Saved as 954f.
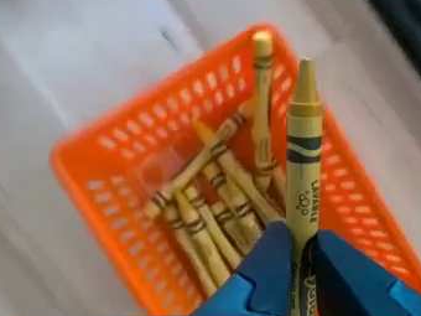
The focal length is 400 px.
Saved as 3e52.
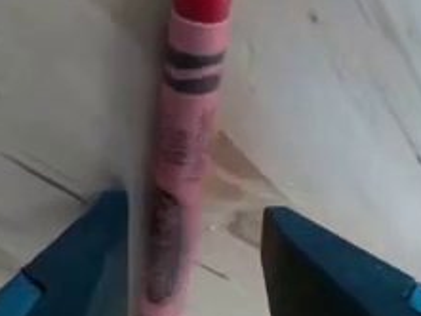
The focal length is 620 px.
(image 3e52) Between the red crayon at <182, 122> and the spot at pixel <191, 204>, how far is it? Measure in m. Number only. 0.018
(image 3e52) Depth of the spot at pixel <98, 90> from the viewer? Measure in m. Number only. 0.092
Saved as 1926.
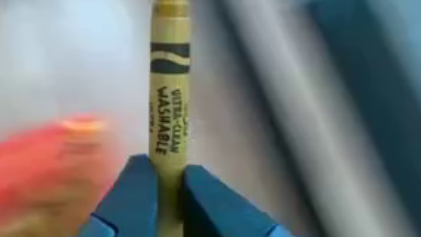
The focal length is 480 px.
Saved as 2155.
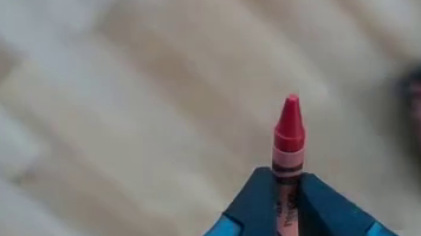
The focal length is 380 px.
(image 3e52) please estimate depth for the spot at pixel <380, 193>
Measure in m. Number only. 0.127
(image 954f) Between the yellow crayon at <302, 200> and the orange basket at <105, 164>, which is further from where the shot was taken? orange basket
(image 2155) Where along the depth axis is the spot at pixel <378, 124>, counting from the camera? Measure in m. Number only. 0.293
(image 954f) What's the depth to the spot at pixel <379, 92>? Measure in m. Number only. 0.227
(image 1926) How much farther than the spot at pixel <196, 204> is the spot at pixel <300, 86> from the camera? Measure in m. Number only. 0.187
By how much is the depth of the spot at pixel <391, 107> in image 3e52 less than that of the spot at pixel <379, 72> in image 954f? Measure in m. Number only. 0.116
